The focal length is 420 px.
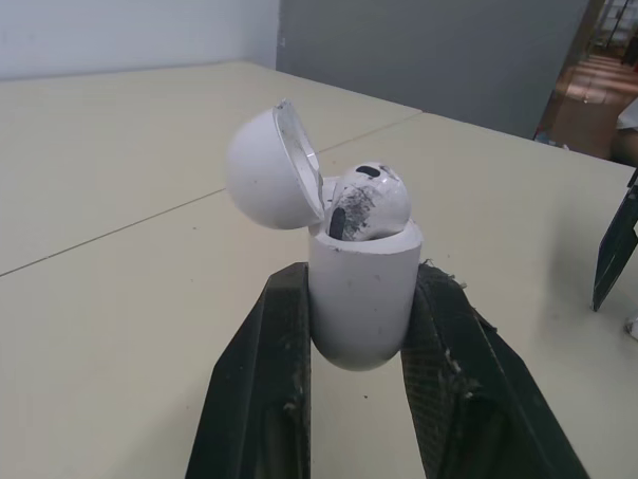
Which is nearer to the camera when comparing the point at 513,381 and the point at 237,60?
the point at 513,381

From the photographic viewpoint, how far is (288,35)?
2.845 ft

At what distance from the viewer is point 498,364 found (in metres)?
0.063

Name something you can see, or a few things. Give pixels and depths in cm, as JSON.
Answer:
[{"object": "lid", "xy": [262, 167], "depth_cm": 6.7}]

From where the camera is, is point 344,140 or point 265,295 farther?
point 344,140

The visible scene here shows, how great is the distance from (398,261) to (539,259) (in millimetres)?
266

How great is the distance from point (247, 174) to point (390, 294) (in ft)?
0.104

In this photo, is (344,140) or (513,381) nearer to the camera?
(513,381)

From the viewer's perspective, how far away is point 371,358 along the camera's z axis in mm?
78

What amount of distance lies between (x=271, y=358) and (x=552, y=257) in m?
0.295

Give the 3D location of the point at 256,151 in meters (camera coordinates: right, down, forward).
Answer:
(-0.010, -0.014, 0.068)

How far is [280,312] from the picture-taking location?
0.224 feet

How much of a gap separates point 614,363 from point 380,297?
8.33 inches

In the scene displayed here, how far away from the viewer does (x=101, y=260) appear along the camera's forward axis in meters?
0.239

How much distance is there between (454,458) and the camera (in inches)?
2.55

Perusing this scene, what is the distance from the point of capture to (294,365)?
2.43 inches

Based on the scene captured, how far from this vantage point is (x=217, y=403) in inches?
2.36

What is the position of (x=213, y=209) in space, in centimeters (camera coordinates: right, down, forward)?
(-7.7, -2.1, 30.3)
